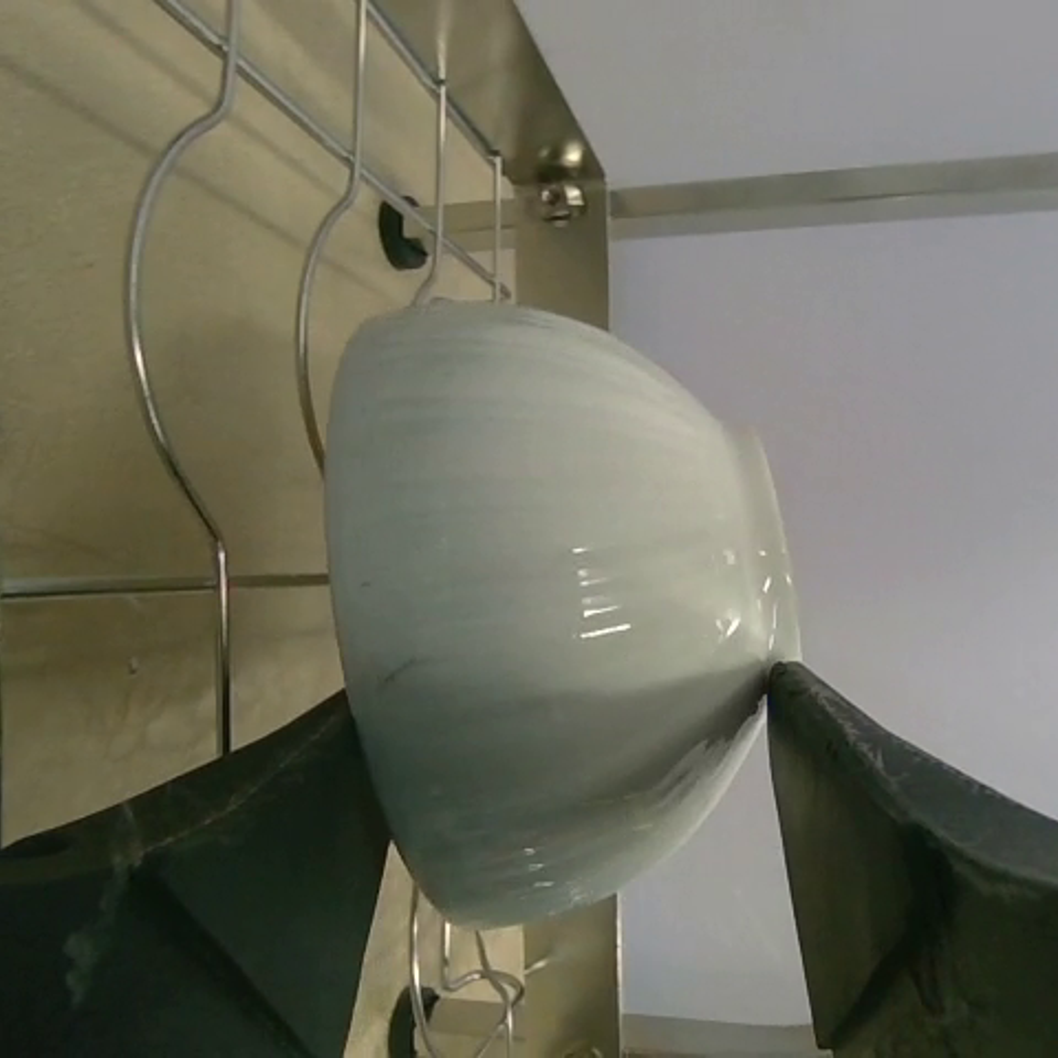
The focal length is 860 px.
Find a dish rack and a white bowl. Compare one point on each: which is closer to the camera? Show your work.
Dish rack: pixel (497, 120), depth ≈ 22.9 cm
White bowl: pixel (560, 552), depth ≈ 10.7 cm
Compare the depths: 10.7 < 22.9
Answer: white bowl
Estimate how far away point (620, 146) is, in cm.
55.9
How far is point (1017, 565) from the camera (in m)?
0.608
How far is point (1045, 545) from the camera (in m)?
0.605
